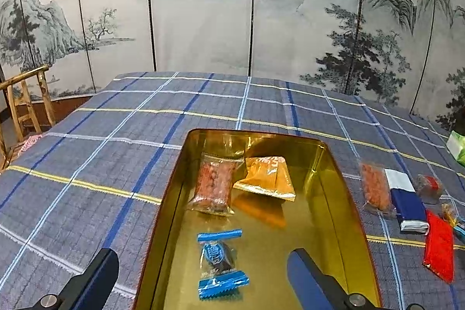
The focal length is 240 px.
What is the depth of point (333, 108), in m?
0.47
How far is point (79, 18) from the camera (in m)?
1.02
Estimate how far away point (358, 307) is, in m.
0.06
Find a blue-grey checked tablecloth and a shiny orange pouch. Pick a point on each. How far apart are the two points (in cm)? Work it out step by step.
Blue-grey checked tablecloth: at (81, 171), depth ≈ 31.1 cm
Shiny orange pouch: at (269, 177), depth ≈ 25.1 cm
Gap in the image plane ≈ 24.7 cm
Depth gap = 31.1 - 25.1 = 6.0 cm
Total distance = √(gap in the image plane² + depth gap²) = √(24.7² + 6.0²) = 25.4 cm
